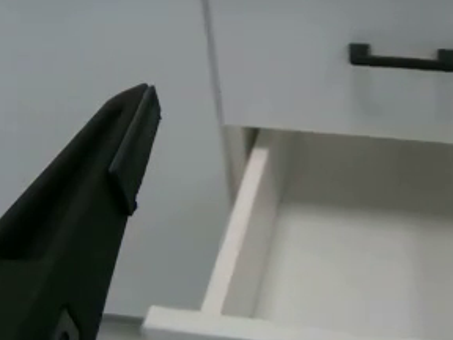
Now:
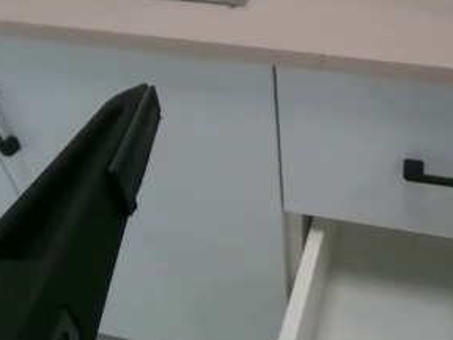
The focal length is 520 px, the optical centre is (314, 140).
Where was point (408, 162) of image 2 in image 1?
[353, 47]
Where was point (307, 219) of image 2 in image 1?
[251, 133]
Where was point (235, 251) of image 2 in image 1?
[172, 180]
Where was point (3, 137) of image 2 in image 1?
out of view
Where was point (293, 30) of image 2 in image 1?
out of view
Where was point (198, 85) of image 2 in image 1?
out of view
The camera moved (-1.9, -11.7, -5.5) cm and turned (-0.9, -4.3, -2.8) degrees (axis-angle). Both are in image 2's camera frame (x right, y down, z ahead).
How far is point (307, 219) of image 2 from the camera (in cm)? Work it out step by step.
Same point in image 1: (251, 133)
Lens distortion: small
Corrected for the turn = (251, 133) rotated by (0.9, 4.3, 2.8) degrees = (291, 123)
Parallax in y = 123 − 219 = -96 px
Pixels from centre = 123 − 140 = -17 px
Depth = (focal length × move down − pixels from centre × move ahead) / parallax = (520 × (-11.7) − (-17) × (-5.5)) / (-96) = (-6084 − 93.5) / (-96) = -6177.5 / (-96) = 64.3 cm
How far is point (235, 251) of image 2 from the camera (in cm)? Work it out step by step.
Same point in image 1: (172, 180)
Lens distortion: small
Corrected for the turn = (172, 180) rotated by (0.9, 4.3, 2.8) degrees = (212, 165)
Parallax in y = 165 − 251 = -86 px
Pixels from centre = 165 − 140 = 25 px
Depth = (focal length × move down − pixels from centre × move ahead) / parallax = (520 × (-11.7) − 25 × (-5.5)) / (-86) = (-6084 − (-137.5)) / (-86) = -5946.5 / (-86) = 69.1 cm
